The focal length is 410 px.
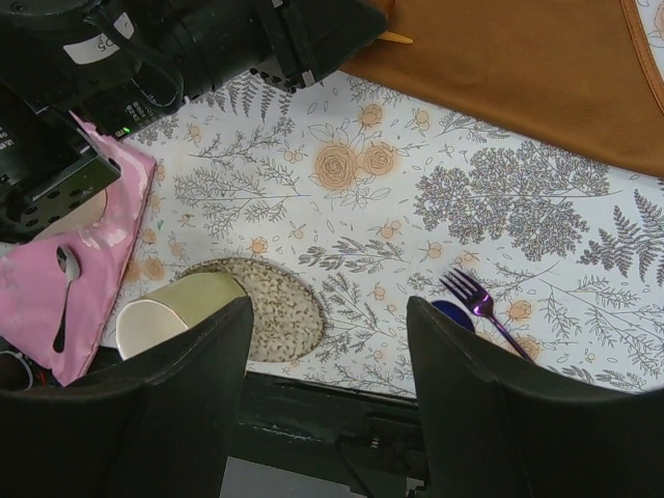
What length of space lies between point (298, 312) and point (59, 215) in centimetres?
24.6

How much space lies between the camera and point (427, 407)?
11.6 cm

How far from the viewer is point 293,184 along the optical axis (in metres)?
0.400

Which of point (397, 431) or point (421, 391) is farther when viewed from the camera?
point (397, 431)

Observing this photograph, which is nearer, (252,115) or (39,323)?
(252,115)

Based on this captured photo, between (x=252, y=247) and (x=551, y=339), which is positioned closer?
(x=551, y=339)

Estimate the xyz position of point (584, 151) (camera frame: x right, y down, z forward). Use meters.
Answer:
(0.196, -0.079, 0.314)

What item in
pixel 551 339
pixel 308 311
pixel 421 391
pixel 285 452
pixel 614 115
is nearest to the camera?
pixel 421 391

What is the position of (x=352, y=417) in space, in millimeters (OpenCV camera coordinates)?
(22, 182, 452)

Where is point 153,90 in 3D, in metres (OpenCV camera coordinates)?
(-0.099, -0.089, 0.222)

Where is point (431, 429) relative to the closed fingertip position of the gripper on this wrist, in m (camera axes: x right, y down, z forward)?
(0.029, 0.030, -0.036)

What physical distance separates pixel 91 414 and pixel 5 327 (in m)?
0.676

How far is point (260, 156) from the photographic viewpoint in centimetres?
40.2

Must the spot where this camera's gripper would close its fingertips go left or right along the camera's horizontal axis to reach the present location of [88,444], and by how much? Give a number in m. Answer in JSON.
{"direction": "left", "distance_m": 0.031}

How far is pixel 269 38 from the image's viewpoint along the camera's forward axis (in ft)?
0.762

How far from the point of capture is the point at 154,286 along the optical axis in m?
0.484

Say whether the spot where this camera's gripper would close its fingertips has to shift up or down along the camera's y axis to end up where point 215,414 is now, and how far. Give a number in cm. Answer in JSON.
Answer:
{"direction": "down", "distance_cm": 2.1}

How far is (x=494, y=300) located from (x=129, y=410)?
1.185 feet

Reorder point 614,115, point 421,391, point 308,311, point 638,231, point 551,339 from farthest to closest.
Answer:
point 308,311, point 551,339, point 638,231, point 614,115, point 421,391

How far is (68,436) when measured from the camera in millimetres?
50

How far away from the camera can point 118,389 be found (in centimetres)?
6.5

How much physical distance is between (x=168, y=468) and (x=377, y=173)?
328 mm

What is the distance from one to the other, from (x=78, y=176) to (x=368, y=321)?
0.938 feet

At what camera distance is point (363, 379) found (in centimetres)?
43.4

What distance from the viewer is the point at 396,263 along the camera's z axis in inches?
15.38

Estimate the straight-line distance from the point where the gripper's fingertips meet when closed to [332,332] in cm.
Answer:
28.8

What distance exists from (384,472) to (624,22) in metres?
0.473
